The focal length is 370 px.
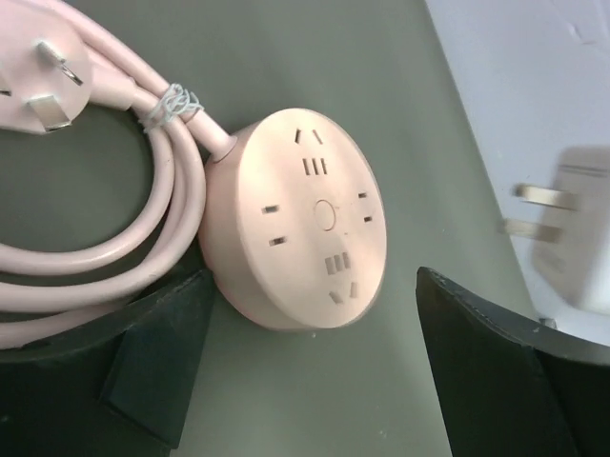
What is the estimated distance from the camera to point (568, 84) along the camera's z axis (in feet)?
1.334

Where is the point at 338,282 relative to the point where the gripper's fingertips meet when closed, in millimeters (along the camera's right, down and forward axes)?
(12, 5, 19)

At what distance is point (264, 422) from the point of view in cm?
16.3

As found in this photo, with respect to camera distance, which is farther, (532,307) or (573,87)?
(532,307)

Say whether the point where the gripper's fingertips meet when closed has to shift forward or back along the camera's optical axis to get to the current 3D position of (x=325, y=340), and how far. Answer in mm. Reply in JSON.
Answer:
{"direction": "forward", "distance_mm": 50}

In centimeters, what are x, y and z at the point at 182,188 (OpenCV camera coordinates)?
(-4.8, -1.5, 13.9)

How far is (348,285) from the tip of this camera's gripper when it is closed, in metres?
0.031

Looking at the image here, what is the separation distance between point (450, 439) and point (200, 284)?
0.096 meters

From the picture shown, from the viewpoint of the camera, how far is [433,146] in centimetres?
34.3

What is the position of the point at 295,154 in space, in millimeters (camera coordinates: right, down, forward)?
(-6, -32, 159)

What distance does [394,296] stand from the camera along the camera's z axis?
10.10 inches

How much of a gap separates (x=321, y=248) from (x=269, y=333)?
0.047 metres

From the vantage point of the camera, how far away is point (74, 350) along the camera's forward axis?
0.069 meters

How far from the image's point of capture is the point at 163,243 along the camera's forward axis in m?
0.132

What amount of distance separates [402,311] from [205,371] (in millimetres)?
157

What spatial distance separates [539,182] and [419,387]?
351mm

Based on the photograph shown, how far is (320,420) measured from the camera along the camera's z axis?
0.618 ft

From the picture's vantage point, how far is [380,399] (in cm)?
22.8

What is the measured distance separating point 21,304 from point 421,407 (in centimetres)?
24.9

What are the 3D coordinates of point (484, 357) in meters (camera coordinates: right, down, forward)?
(0.041, 0.031, 0.088)

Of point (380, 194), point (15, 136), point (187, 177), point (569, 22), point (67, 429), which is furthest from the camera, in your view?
point (569, 22)

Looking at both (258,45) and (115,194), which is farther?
(258,45)

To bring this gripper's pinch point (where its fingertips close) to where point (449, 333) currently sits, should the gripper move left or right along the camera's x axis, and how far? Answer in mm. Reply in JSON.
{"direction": "right", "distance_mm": 41}

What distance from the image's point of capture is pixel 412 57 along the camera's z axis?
1.110 ft

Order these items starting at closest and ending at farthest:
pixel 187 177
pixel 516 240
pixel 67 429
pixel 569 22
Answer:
pixel 67 429 < pixel 187 177 < pixel 569 22 < pixel 516 240

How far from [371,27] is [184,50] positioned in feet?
0.600

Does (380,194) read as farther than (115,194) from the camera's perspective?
Yes
